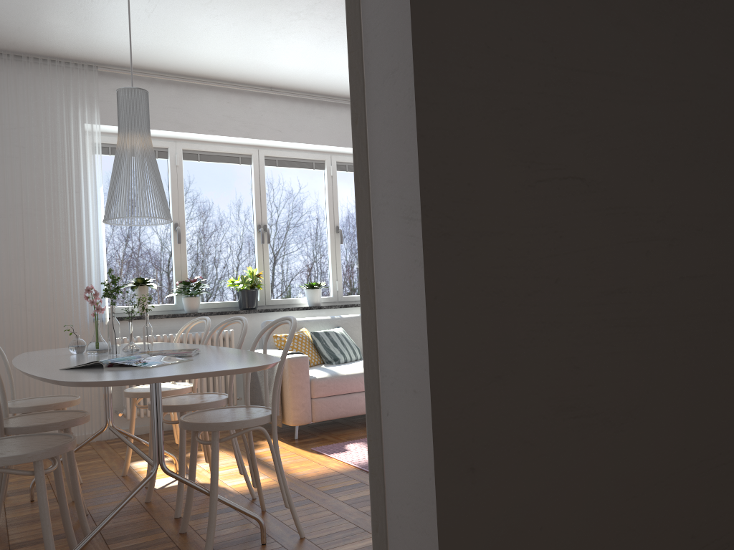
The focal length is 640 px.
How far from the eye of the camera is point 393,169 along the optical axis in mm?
730

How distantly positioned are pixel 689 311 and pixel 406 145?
525 millimetres

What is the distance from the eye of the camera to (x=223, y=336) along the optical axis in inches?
206

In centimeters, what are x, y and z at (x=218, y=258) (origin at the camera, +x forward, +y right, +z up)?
(568, -132, 25)

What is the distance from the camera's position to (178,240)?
17.7ft

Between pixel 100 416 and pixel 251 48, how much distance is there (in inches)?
118

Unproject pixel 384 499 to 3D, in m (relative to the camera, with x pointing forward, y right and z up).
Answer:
(0.77, 0.02, -0.26)

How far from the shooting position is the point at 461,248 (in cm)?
72

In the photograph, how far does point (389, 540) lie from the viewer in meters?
0.76

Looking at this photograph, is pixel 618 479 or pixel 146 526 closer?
pixel 618 479

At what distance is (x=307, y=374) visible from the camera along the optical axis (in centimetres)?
455

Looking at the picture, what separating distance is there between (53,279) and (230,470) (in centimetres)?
210

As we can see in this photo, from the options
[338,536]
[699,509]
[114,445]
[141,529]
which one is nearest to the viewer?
[699,509]

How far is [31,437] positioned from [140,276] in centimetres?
303

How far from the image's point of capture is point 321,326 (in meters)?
5.49

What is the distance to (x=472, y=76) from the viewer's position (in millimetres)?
735

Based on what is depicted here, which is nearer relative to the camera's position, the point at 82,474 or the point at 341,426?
the point at 82,474

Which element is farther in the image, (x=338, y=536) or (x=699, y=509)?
(x=338, y=536)

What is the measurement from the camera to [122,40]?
4526mm

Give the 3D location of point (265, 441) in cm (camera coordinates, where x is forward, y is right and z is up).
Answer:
(453, -72, -111)

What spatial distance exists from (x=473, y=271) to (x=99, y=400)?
4698 millimetres

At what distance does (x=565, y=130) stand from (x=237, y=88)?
5108 mm

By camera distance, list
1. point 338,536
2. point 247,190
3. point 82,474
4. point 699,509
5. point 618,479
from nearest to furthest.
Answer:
point 618,479
point 699,509
point 338,536
point 82,474
point 247,190
